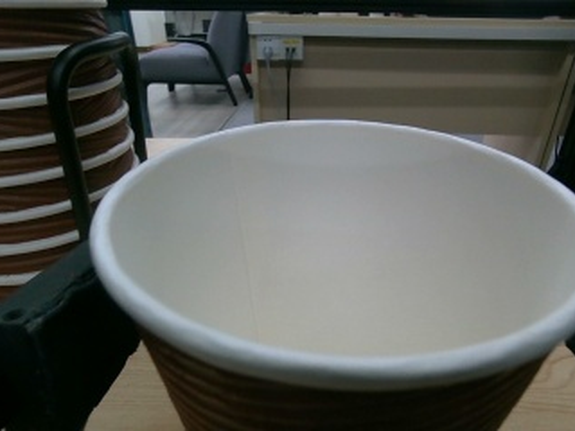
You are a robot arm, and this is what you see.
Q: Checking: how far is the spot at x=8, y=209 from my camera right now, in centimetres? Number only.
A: 15.0
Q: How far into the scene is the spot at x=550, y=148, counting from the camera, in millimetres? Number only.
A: 1534
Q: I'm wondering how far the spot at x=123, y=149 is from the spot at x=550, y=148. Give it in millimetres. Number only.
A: 1801
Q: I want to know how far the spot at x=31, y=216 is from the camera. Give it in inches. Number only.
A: 6.0
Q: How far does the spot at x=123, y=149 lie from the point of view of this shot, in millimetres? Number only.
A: 174
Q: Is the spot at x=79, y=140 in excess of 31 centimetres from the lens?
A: no
